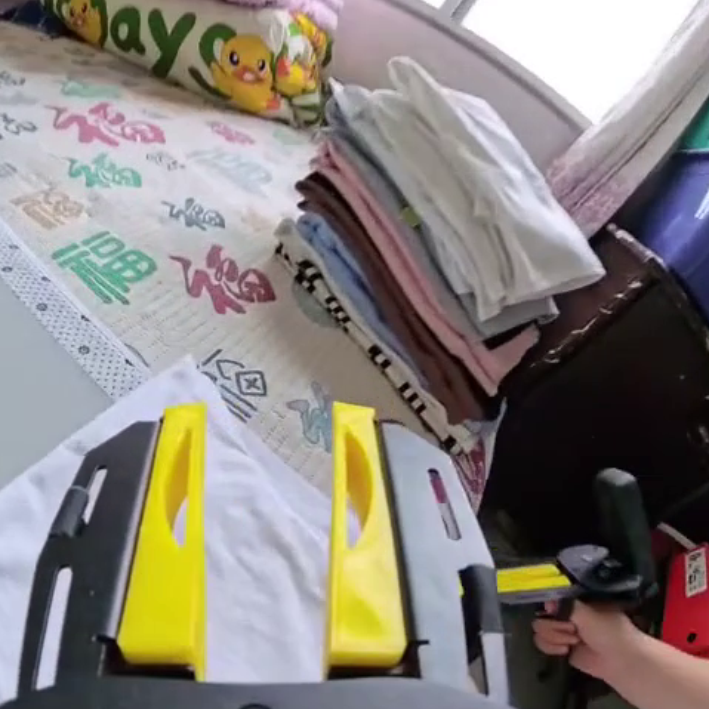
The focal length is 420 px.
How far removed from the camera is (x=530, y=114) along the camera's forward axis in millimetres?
1205

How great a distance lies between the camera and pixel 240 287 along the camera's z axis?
47.9cm

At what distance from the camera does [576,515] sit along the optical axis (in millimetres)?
1022

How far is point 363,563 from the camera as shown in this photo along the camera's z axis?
0.073 m

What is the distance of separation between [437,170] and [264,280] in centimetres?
26.1

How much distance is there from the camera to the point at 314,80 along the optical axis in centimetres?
113.6

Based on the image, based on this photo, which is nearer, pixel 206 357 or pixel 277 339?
pixel 206 357

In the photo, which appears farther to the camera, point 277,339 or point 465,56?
point 465,56

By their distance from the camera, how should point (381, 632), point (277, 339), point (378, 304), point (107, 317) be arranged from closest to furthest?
point (381, 632), point (107, 317), point (277, 339), point (378, 304)

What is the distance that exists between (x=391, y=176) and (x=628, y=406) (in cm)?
78.5

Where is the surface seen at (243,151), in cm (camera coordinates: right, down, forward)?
(-21.5, -43.1, 80.2)

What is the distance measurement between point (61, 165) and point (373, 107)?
43.5cm

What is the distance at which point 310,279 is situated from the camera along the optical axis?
55.2 centimetres

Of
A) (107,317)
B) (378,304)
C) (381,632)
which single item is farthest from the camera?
(378,304)

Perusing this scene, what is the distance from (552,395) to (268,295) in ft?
2.577

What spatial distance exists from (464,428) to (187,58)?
42.88 inches

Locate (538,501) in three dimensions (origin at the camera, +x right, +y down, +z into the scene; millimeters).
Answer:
(527, 388, 1076)

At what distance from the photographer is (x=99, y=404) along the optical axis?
10.65 inches

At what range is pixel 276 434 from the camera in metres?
0.366

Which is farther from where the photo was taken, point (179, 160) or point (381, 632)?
point (179, 160)

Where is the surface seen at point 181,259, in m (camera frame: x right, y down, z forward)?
(-0.199, -0.116, 0.455)

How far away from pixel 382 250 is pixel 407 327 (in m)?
0.102

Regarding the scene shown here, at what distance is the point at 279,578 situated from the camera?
248mm
